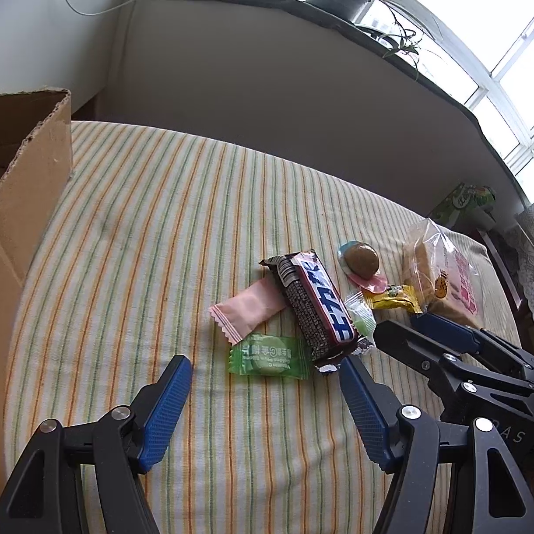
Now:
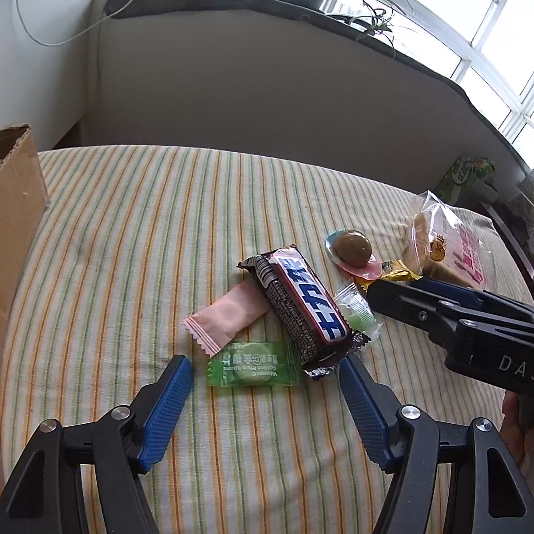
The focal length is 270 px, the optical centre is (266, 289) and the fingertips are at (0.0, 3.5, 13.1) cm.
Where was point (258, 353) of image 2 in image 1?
[275, 346]
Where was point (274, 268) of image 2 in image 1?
[296, 270]
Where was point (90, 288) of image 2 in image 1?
[114, 266]
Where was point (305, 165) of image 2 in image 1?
[322, 174]
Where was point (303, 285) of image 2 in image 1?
[320, 288]
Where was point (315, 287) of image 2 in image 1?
[330, 291]
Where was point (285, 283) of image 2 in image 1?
[305, 284]
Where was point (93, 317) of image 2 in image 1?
[116, 295]
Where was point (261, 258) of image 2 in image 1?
[285, 258]
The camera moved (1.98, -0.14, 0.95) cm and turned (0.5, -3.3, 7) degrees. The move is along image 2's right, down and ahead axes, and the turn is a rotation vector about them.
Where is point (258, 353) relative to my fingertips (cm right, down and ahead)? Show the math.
Same point in image 1: (275, 346)
Lens distortion: small
Corrected for the turn = (275, 346) rotated by (-0.5, 3.3, -7) degrees = (298, 346)
Shift in x = 298 - 258 = 40 px
Pixels from centre = 298 - 266 = 32 px
Depth = (focal length · move right - pixels from centre · move ahead) / shift = (270 · 1.98 - 32 · 0.95) / 40 = (534.6 - 30.4) / 40 = 504.2 / 40 = 12.6 cm
Right of the camera = (x - centre x) · depth / focal length = (258 - 266) · 12.6 / 270 = -0.4 cm
Down from the camera = (y - centre y) · depth / focal length = (353 - 289) · 12.6 / 270 = 3.0 cm
Offset = (right, down, depth) - fingertips = (-0.4, 3.0, 12.6) - (0.0, 3.5, 13.1) = (-0.4, -0.5, -0.5) cm
Would the fingertips close on that exact spot? yes
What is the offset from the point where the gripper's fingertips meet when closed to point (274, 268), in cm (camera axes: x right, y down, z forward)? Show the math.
Same point in image 1: (296, 270)
Lens distortion: small
Corrected for the turn = (296, 270) rotated by (-0.5, 3.3, -7) degrees = (309, 268)
Shift in x = 309 - 274 = 35 px
Pixels from centre = 309 - 266 = 43 px
Depth = (focal length · move right - pixels from centre · move ahead) / shift = (270 · 1.98 - 43 · 0.95) / 35 = (534.6 - 40.85) / 35 = 493.75 / 35 = 14.1 cm
Right of the camera = (x - centre x) · depth / focal length = (274 - 266) · 14.1 / 270 = 0.4 cm
Down from the camera = (y - centre y) · depth / focal length = (268 - 289) · 14.1 / 270 = -1.1 cm
Offset = (right, down, depth) - fingertips = (0.4, -1.1, 14.1) - (0.0, 3.5, 13.1) = (0.4, -4.6, 1.0) cm
Would the fingertips close on that exact spot? no
